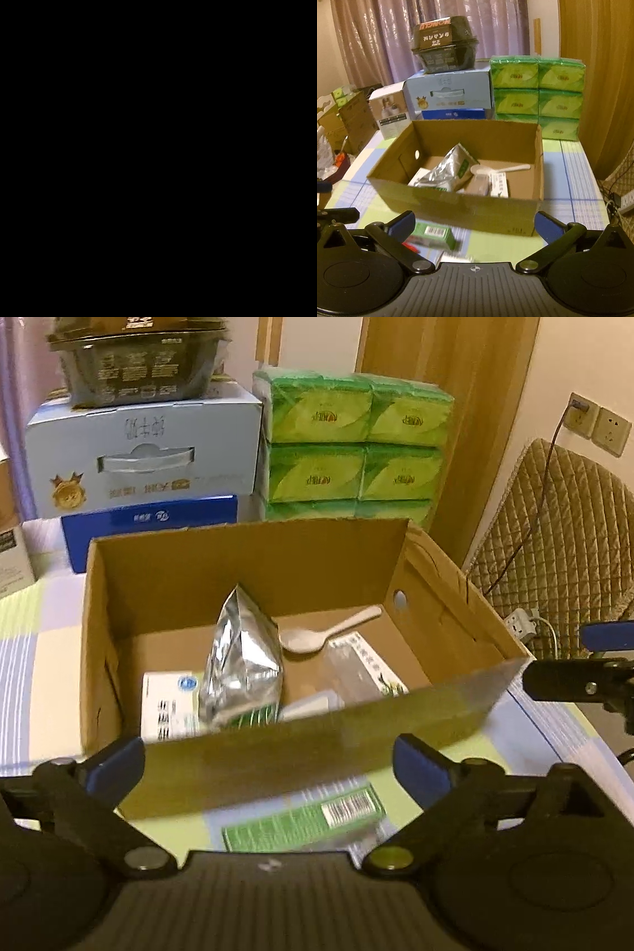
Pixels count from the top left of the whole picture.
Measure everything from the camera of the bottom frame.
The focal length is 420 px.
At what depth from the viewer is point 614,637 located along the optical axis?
197 millimetres

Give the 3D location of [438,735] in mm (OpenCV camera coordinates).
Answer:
(111, 90, 355)

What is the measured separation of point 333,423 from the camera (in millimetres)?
471

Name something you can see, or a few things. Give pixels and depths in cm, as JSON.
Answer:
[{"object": "silver foil bag", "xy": [242, 661], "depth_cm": 35.9}, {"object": "cardboard box", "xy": [312, 739], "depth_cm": 26.5}, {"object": "white spoon", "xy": [326, 634], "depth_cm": 47.0}, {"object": "green packet", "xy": [304, 820], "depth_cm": 26.6}, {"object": "pale blue carton", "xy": [145, 454], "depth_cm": 41.5}]

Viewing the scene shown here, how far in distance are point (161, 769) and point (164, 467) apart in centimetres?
34.9

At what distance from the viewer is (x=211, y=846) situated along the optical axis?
11.33 inches

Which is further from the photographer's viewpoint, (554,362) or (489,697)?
(554,362)

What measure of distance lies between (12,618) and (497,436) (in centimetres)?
108.5

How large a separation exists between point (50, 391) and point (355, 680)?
131.5 cm

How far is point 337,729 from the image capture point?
0.268m

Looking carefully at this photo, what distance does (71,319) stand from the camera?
27.6 cm

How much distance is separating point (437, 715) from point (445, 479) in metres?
0.777

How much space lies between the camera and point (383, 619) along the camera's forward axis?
0.517 meters

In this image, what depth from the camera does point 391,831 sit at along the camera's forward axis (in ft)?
1.056

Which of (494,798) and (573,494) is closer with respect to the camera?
(494,798)

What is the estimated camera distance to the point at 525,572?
3.011 ft

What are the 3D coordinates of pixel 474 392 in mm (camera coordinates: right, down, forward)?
(371, -538, 780)

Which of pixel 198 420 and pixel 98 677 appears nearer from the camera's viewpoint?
pixel 98 677
